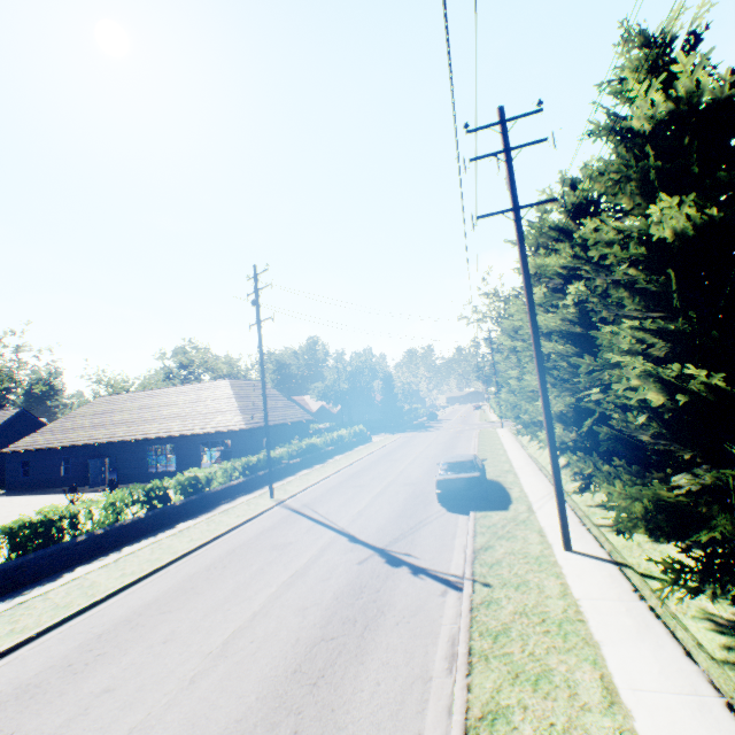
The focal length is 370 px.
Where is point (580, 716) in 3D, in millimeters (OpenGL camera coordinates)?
(2624, -4294, -4527)

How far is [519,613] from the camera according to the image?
22.1 feet

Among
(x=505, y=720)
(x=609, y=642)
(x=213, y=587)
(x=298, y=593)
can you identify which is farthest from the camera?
(x=213, y=587)

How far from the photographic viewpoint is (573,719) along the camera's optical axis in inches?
177

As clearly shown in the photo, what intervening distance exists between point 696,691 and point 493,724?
2678 millimetres

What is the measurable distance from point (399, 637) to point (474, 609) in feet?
5.13

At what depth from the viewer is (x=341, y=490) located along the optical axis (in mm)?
18703

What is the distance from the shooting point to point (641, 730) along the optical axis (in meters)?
4.26

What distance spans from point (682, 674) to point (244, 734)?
19.6 ft

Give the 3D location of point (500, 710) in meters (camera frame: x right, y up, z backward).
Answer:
(1.71, -4.41, -4.73)

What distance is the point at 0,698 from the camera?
19.9 ft

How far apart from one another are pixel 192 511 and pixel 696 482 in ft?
58.1

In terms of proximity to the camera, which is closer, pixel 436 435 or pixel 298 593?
pixel 298 593

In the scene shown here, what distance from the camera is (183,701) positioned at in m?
5.58

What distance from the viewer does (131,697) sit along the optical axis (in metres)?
5.77

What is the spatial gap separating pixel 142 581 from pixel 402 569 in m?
7.19

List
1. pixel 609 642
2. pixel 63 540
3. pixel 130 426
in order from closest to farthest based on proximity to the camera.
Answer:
1. pixel 609 642
2. pixel 63 540
3. pixel 130 426

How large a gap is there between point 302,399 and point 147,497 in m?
63.4

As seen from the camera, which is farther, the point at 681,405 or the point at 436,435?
the point at 436,435

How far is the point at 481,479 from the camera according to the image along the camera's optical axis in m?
13.7

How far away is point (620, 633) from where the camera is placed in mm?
5938

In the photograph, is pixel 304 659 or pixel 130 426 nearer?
pixel 304 659

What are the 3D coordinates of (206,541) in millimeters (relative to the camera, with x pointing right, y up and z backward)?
(-5574, -6010, -12695)
